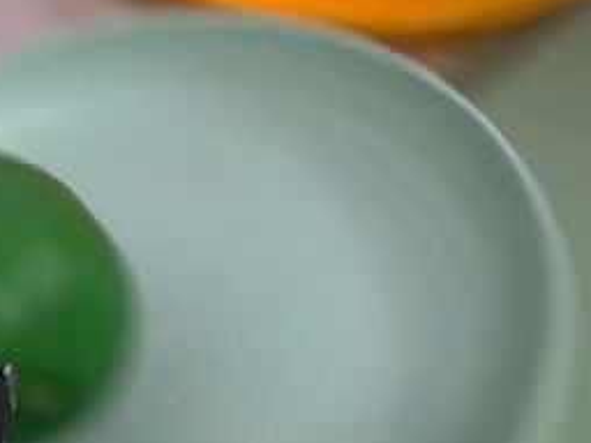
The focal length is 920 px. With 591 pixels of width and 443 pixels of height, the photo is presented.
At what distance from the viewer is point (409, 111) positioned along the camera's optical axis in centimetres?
24.0

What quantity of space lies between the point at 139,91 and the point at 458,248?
110 millimetres

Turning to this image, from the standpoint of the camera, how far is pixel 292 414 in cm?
19.7

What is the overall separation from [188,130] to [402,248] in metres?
0.074

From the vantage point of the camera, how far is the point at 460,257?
0.222 m

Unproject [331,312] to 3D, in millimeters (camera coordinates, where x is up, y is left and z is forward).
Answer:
(-22, -8, 215)

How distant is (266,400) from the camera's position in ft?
0.658

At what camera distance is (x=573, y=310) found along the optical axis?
0.197 metres

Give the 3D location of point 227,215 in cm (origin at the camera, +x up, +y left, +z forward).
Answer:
(0.1, 1.8, 24.0)

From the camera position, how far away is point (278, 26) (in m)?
0.259

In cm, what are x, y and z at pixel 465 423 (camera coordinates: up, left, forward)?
(-4.3, -3.5, 19.0)

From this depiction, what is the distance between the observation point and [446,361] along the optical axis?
0.202 meters

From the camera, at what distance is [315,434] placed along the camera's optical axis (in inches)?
7.58

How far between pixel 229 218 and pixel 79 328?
70 millimetres

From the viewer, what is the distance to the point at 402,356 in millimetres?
204

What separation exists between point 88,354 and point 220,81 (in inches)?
4.44

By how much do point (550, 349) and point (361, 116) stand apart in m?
0.086
